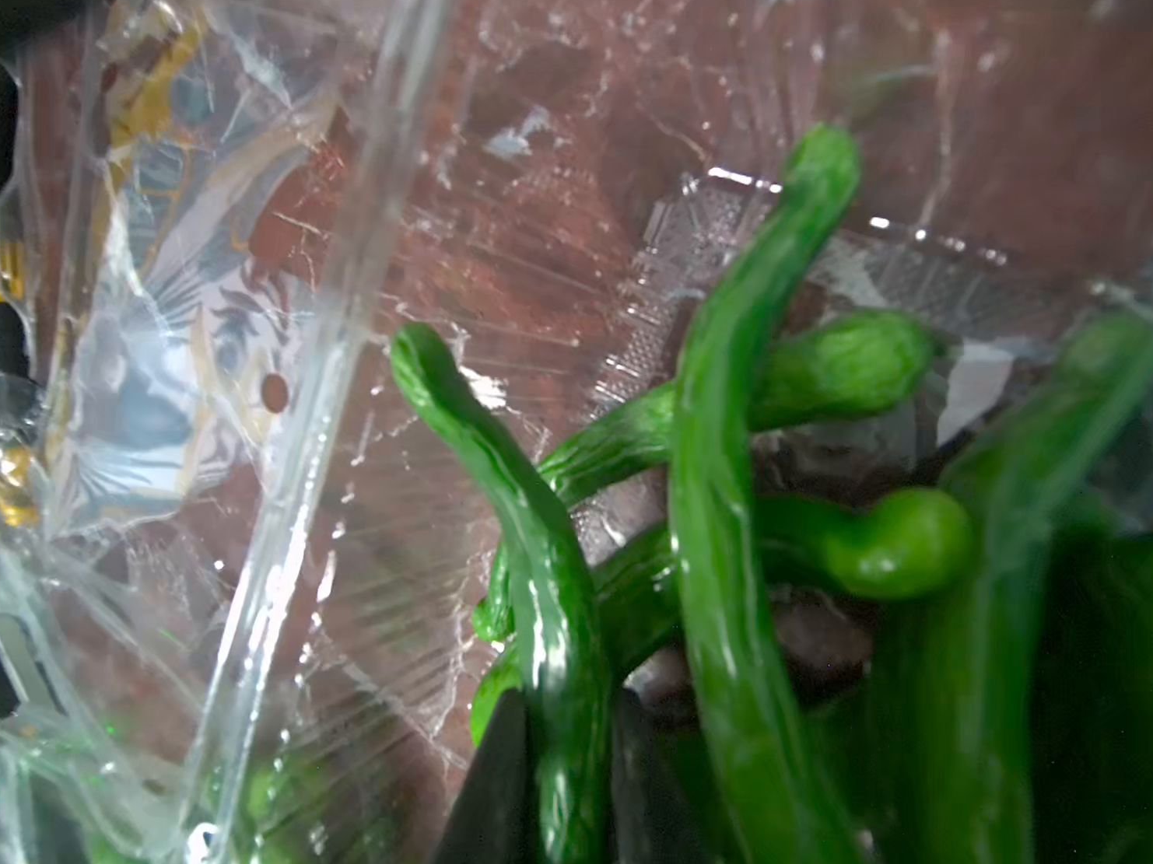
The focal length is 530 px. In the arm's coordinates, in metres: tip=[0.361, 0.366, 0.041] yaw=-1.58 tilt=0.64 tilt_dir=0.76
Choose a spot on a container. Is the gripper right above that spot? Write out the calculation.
Container: at (1084, 110)
Going straight down, the gripper lands at: (622, 651)
Offset right in the picture ≈ 0.075 m
Offset up in the picture ≈ 0.094 m
Picture right, in the arm's axes = (cos(yaw), sin(yaw)) = (cos(-1.58), sin(-1.58)) = (-0.009, -1.000)
Picture up, in the arm's axes = (-sin(yaw), cos(yaw)) = (1.000, -0.009)
Move = offset right * picture right + offset up * picture up = 0.075 * (-0.009, -1.000) + 0.094 * (1.000, -0.009) = (0.093, -0.076) m
Goal = tip + move = (0.361, 0.366) + (0.093, -0.076) = (0.454, 0.290) m
Distance to move = sqrt(0.093^2 + (-0.076)^2) = 0.120 m
Lined up (within 0.02 m)? 0.120 >= 0.02, so no
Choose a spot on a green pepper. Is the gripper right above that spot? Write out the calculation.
Green pepper: at (565, 662)
Going straight down, the gripper lands at: (622, 651)
Offset right in the picture ≈ 0.009 m (as if seen from straight overhead; perspective puts the point's pixel left of the landing spot)
Offset up in the picture ≈ 0.018 m (as if seen from straight overhead; perspective puts the point's pixel below the landing spot)
Picture right, in the arm's axes = (cos(yaw), sin(yaw)) = (cos(-1.58), sin(-1.58)) = (-0.009, -1.000)
Picture up, in the arm's axes = (-sin(yaw), cos(yaw)) = (1.000, -0.009)
Move = offset right * picture right + offset up * picture up = 0.009 * (-0.009, -1.000) + 0.018 * (1.000, -0.009) = (0.018, -0.009) m
Goal = tip + move = (0.361, 0.366) + (0.018, -0.009) = (0.379, 0.357) m
Distance to move = sqrt(0.018^2 + (-0.009)^2) = 0.02012 m
Lined up (within 0.02 m)? 0.02012 >= 0.02, so no
